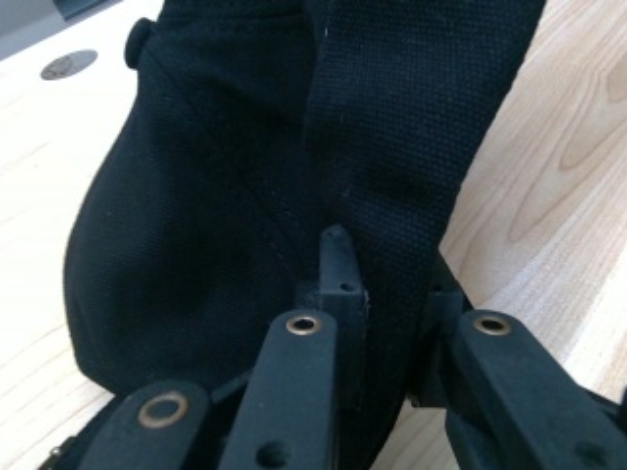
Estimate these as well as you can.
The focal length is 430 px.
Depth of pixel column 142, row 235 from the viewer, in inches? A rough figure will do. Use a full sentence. Relative to the camera, pixel column 142, row 235 sits at a depth of 5 in.
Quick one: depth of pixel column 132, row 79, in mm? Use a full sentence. From the viewpoint of this photo, pixel column 132, row 79 is 322 mm away.
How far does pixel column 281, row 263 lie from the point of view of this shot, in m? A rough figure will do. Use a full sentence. The estimated depth of pixel column 281, row 263 from the camera is 0.10 m.
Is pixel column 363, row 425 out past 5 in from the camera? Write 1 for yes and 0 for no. 0
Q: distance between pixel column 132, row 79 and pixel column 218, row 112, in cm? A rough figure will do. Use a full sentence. The direct distance between pixel column 132, row 79 and pixel column 218, row 112 works out to 26 cm.
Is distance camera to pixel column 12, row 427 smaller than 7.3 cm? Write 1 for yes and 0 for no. 0
